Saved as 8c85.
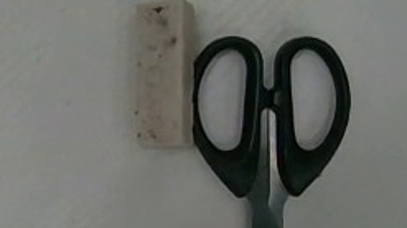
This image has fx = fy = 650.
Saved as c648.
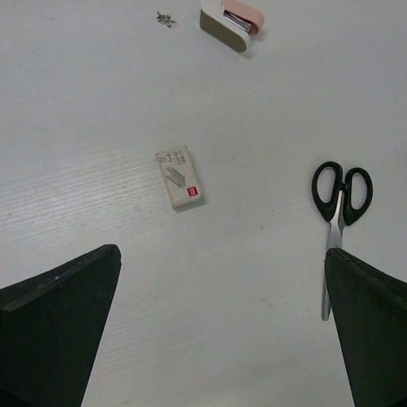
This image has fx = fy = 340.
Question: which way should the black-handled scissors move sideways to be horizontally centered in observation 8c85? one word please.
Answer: left

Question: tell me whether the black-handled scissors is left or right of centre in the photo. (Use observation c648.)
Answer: right

